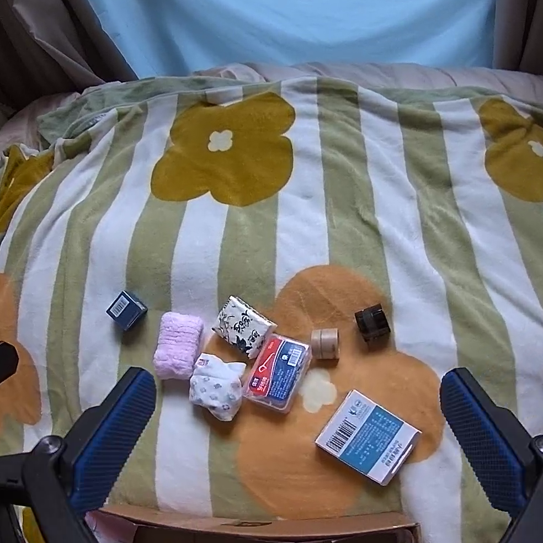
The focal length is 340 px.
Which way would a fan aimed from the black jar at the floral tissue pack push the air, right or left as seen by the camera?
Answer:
left
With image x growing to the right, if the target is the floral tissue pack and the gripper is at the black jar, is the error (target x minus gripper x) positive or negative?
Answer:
negative
